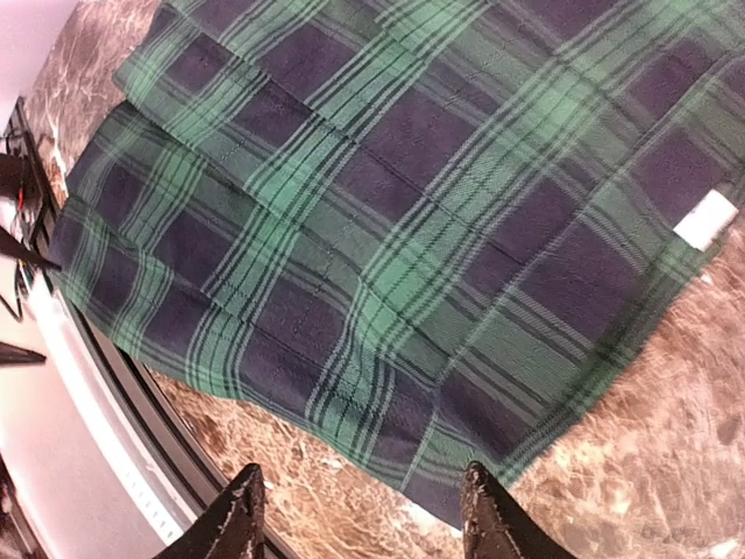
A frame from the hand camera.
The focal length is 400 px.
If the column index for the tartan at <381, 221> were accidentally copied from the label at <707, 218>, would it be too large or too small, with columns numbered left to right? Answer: too large
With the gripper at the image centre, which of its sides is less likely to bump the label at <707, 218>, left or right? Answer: left
